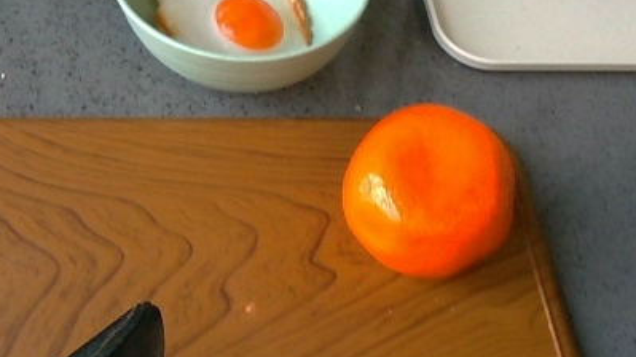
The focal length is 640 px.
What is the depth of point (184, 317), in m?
0.26
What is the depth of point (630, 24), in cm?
43.1
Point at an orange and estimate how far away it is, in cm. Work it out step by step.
Pixel: (429, 179)
Endpoints: (428, 104), (428, 276)
Span in the image = 276 − 104 = 172 px
Real span ≈ 7.2 cm
Distance from the camera = focal length × real span / span in the image = 640 × 7.2 / 172 = 26.8 cm
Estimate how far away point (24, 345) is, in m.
0.24
